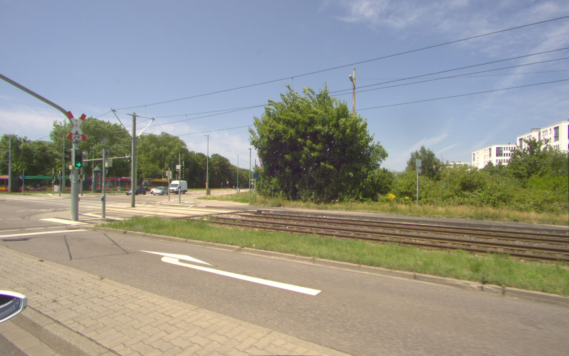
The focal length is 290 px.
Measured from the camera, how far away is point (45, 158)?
7179cm

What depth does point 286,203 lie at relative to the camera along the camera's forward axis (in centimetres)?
2608

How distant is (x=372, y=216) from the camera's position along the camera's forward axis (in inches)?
709

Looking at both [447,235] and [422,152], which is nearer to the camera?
[447,235]

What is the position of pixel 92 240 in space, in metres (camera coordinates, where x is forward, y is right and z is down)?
(8.19, -5.42, 1.55)

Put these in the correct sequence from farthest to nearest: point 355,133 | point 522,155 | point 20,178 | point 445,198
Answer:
point 20,178 > point 522,155 > point 355,133 > point 445,198

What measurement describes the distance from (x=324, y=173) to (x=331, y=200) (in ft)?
8.08

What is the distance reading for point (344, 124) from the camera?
72.9 ft

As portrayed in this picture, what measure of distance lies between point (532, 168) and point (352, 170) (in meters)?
22.4

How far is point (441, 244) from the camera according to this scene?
31.8ft

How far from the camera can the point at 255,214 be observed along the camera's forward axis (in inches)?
738

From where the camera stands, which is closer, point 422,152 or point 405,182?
point 405,182

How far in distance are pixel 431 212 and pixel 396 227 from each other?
8.32m

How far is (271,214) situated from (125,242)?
36.2 ft

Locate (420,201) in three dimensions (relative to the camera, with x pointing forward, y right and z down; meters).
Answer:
(21.31, 9.93, 1.29)

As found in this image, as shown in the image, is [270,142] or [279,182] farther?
[279,182]

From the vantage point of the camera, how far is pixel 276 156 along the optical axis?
3037cm

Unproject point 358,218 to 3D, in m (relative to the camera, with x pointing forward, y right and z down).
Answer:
(16.25, 4.10, 1.88)

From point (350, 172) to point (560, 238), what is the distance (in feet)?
46.5

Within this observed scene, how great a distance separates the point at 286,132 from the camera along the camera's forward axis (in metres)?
25.1

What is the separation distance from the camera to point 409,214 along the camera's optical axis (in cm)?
1995

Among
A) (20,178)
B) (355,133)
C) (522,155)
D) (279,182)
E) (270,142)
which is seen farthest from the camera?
(20,178)

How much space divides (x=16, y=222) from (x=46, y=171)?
266 feet
